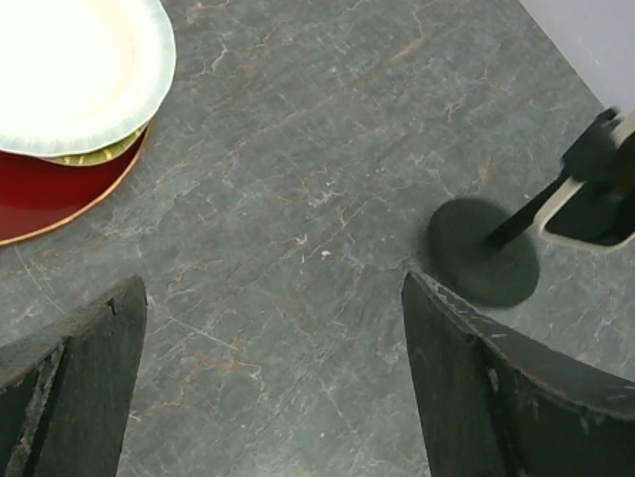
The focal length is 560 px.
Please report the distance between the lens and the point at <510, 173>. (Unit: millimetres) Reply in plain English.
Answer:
Roughly 645 millimeters.
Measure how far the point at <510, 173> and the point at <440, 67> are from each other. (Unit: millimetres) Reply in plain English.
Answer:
155 millimeters
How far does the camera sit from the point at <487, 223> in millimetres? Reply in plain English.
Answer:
Somewhere near 530 millimeters.
